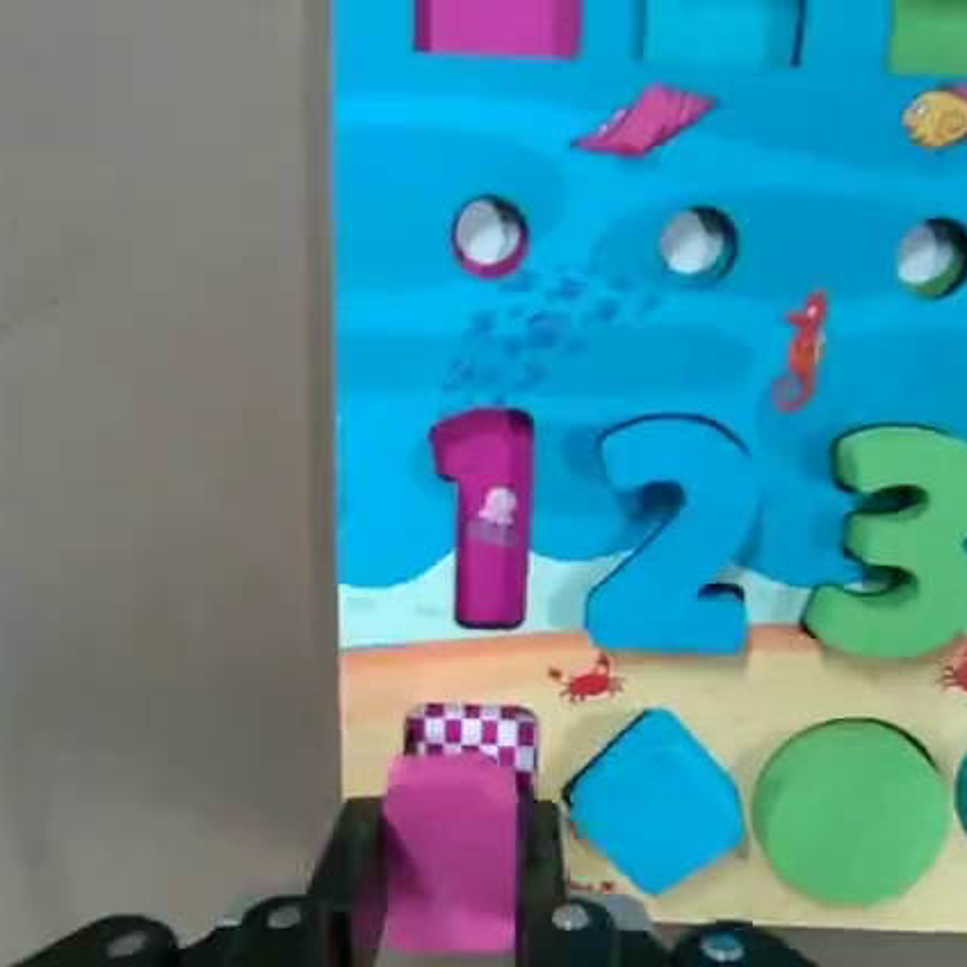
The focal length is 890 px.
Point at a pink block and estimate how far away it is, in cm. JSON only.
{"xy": [454, 819], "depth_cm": 15.1}
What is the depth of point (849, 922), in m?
0.17
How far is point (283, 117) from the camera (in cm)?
14.1
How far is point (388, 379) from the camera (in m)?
0.15
